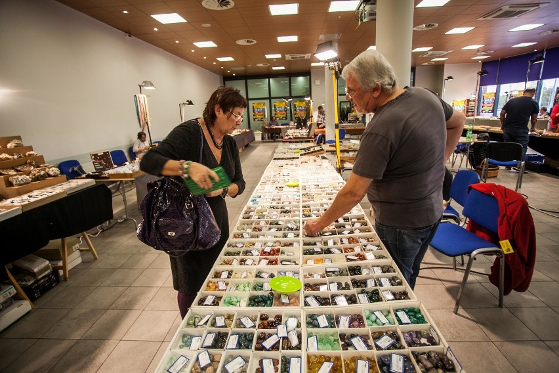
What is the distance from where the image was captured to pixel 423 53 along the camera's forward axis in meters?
11.7

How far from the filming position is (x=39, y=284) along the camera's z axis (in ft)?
9.59

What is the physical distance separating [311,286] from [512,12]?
8911 millimetres

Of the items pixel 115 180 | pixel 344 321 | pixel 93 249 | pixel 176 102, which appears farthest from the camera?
pixel 176 102

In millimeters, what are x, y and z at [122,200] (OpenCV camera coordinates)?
(-3608, 324, 6258)

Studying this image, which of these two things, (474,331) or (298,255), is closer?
(298,255)

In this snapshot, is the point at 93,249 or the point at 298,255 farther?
the point at 93,249

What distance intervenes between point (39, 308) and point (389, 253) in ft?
11.1

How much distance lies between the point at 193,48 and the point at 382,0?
721cm

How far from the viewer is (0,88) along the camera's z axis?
13.7ft

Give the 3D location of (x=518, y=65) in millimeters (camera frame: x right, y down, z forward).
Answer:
(11147, -5642, 12703)

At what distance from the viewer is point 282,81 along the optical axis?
1747 cm

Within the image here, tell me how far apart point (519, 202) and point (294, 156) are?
153 inches

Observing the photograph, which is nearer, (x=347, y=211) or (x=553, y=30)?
(x=347, y=211)

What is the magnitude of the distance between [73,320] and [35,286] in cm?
76

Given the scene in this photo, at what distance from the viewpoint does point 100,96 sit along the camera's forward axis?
6.22m

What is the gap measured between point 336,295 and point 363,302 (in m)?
0.15

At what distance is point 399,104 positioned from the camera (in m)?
1.33

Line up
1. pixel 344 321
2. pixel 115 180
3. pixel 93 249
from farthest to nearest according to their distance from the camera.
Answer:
pixel 115 180 > pixel 93 249 > pixel 344 321

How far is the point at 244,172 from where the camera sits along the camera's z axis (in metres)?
8.51

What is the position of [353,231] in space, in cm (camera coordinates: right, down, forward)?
(59, 36, 216)

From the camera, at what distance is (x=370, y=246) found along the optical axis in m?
1.87

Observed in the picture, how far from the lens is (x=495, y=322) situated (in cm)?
228
